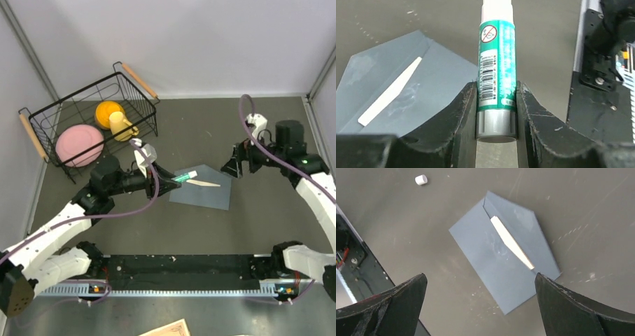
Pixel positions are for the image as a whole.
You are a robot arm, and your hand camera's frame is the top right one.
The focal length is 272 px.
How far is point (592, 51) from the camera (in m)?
0.518
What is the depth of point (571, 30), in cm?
55.8
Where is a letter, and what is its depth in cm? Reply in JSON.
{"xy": [392, 91], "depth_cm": 38.8}
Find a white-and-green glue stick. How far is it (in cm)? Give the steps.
Location: (497, 57)
Endpoints: (479, 66), (515, 66)
Size in the image = 515 - 479 = 36 px
Physical size ≈ 1.8 cm
Depth = focal length * physical size / size in the image = 272 * 1.8 / 36 = 13.6 cm
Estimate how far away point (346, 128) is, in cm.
34.5
